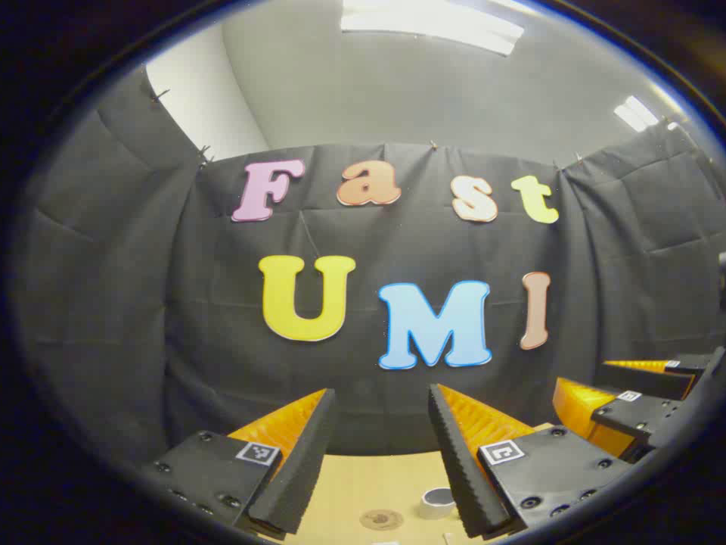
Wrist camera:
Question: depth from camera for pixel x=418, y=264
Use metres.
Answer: 0.756 m.

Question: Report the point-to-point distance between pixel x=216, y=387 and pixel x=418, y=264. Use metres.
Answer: 0.917 m.

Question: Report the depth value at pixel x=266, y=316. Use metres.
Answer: 0.742 m.

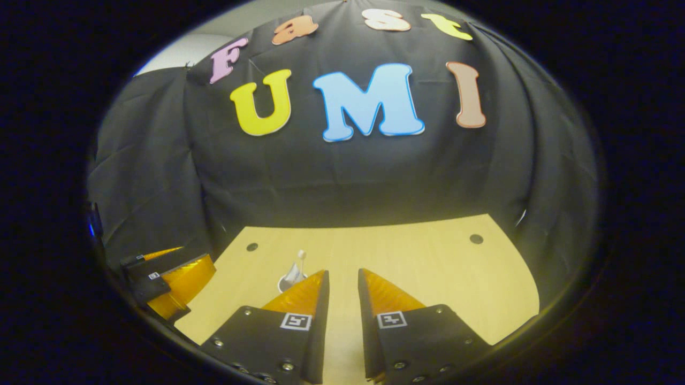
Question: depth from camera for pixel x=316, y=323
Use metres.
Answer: 0.065 m.

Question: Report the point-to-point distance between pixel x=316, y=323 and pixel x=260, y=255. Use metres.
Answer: 0.623 m.

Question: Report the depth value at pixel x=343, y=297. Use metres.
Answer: 0.389 m.

